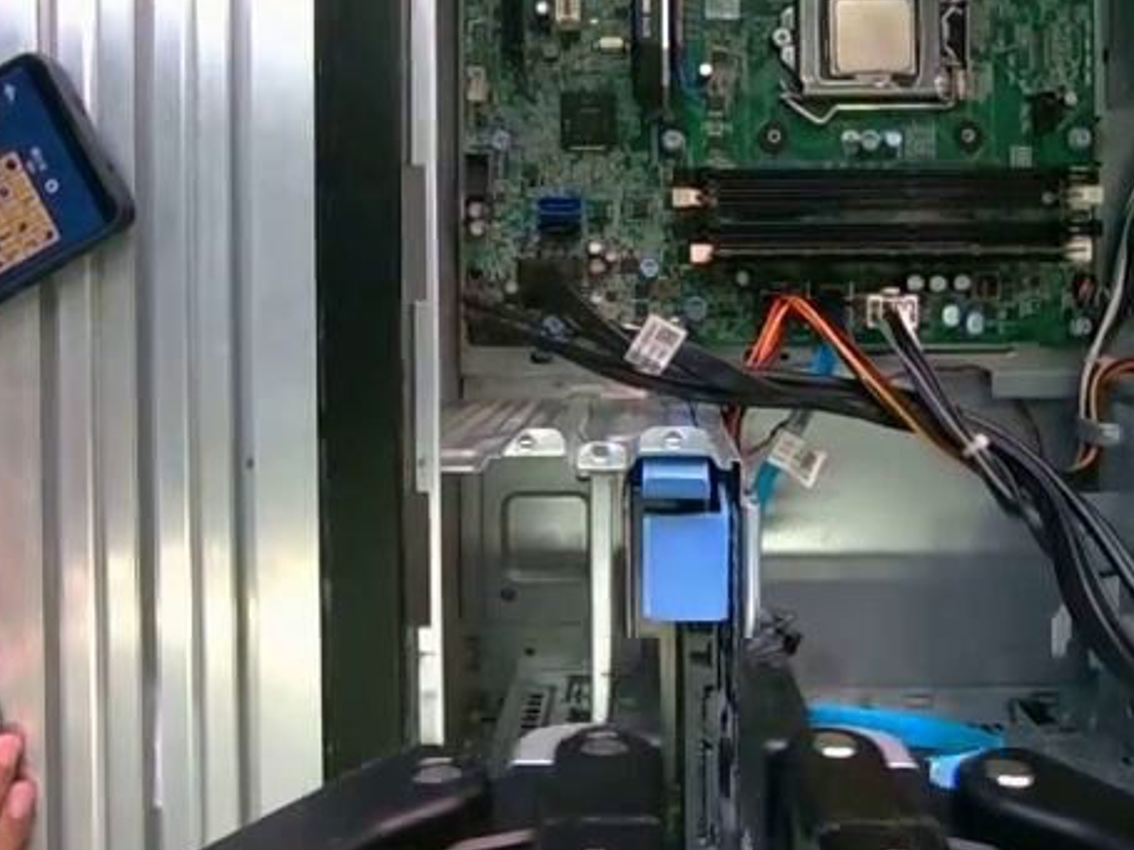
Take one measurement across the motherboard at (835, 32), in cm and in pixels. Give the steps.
Real span ≈ 24.4 cm
Opposite edges: (462, 32), (1095, 32)
Apparent span = 1095 - 462 = 633 px
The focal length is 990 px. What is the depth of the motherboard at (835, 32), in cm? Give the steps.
Depth = focal length · real span / apparent span = 990 · 24.4 / 633 = 38.2 cm
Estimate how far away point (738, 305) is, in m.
0.378
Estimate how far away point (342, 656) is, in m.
0.223
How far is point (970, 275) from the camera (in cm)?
37.4
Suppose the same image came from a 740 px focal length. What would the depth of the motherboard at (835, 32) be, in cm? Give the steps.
Depth = focal length · real span / apparent span = 740 · 24.4 / 633 = 28.5 cm
